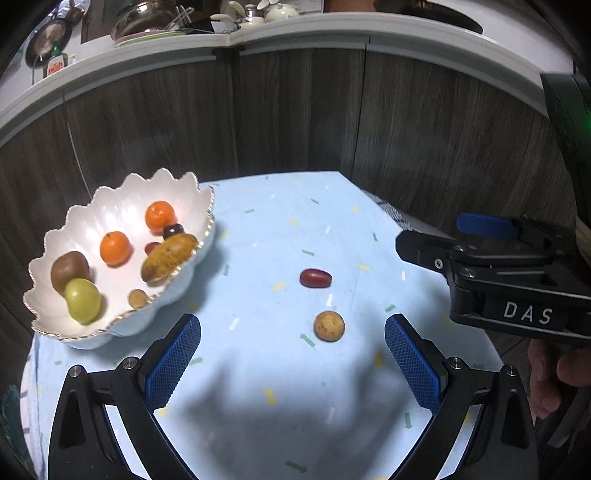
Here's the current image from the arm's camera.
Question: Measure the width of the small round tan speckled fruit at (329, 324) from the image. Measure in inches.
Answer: 1.1 in

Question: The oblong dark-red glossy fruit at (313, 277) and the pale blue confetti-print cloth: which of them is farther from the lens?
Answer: the oblong dark-red glossy fruit

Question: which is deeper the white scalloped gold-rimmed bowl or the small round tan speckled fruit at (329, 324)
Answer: the white scalloped gold-rimmed bowl

